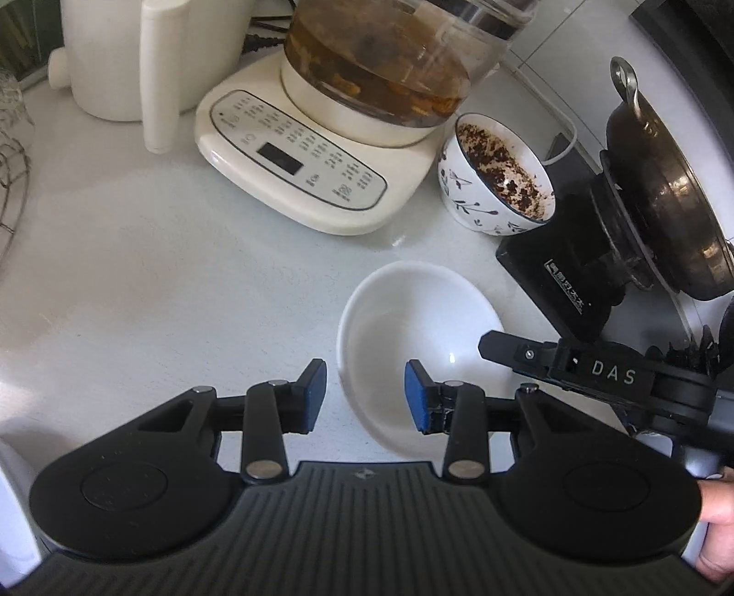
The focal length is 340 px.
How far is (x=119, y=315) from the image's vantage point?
0.534 ft

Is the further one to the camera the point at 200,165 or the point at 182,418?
the point at 200,165

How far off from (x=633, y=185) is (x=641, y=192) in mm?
15

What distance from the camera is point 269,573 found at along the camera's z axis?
3.5 cm

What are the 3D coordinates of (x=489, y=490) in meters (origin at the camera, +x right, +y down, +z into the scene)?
(0.024, 0.039, 0.055)

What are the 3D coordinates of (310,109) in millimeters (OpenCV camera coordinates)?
(-40, -129, 224)

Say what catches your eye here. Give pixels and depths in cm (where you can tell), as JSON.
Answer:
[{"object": "empty white bowl", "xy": [413, 321], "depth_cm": 23.4}, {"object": "white desk", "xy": [161, 284], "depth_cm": 18.0}, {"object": "glass kettle", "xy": [381, 69]}]

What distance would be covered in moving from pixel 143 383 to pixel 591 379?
0.224 metres

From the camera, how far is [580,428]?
0.233ft

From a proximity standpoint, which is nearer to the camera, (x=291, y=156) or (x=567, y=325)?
(x=291, y=156)

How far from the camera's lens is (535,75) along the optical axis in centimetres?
56.8

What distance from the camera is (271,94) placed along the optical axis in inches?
8.89

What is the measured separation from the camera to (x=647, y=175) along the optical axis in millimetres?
282

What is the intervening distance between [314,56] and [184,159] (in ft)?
0.385

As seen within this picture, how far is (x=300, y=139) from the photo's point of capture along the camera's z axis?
0.219 meters

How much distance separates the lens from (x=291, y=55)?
0.205m

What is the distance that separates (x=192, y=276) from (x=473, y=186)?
0.206m

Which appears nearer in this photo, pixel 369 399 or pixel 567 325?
pixel 369 399
